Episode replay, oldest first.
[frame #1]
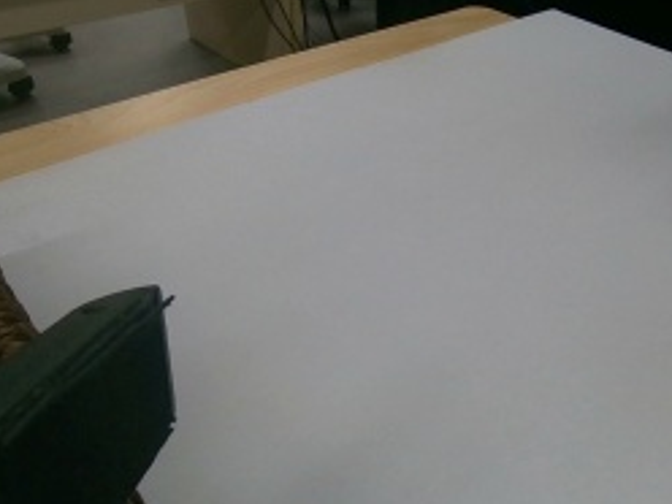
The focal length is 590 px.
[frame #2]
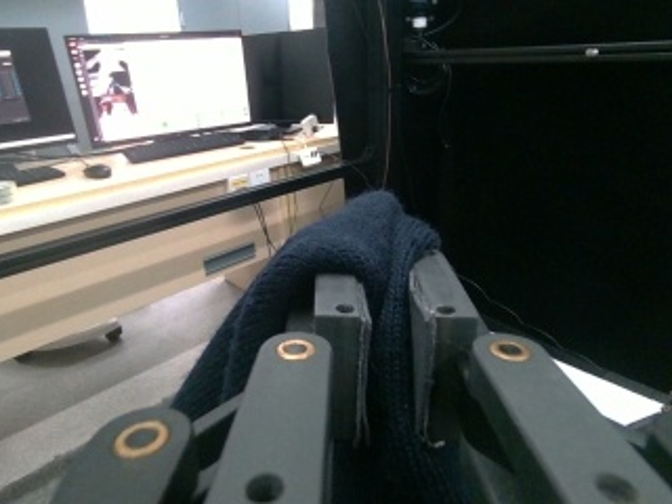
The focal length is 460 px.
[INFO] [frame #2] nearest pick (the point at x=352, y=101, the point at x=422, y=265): the point at x=422, y=265
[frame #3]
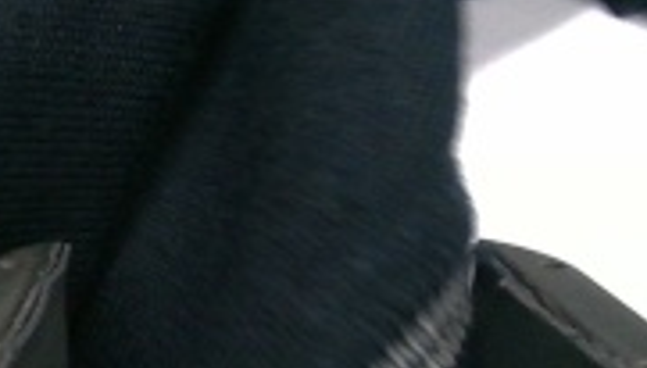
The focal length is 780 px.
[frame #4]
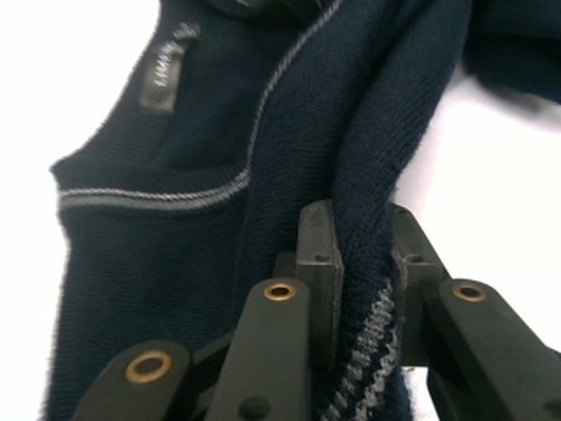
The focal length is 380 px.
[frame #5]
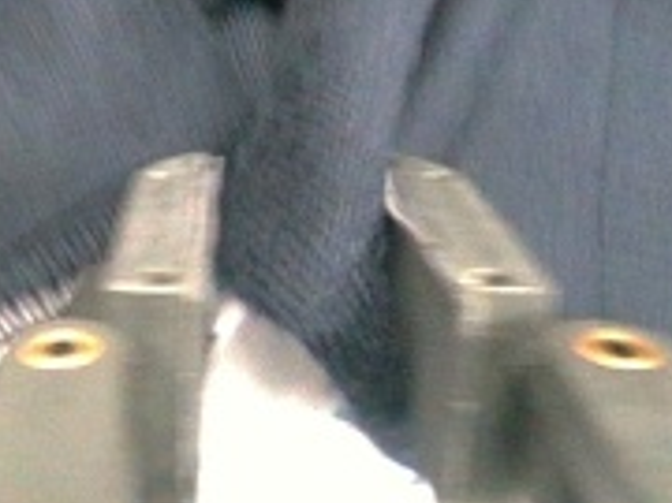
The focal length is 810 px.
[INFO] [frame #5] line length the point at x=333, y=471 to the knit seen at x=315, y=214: 4.6 cm
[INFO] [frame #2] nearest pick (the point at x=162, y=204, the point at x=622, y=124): the point at x=622, y=124
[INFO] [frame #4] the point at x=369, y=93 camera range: 11.2 cm
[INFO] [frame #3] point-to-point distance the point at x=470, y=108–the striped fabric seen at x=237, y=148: 6.6 cm
